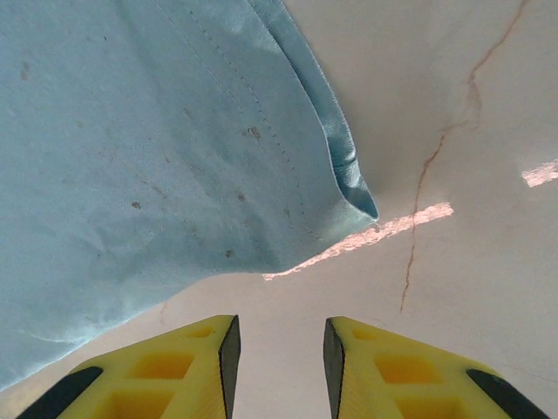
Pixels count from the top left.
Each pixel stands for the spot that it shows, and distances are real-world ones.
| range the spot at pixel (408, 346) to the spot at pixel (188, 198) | 8.5 centimeters |
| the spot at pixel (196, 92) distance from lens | 10.3 centimeters |
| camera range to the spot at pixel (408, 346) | 7.2 centimeters |
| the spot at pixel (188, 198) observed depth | 12.4 centimeters |
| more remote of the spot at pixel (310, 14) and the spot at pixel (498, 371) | The spot at pixel (498, 371) |
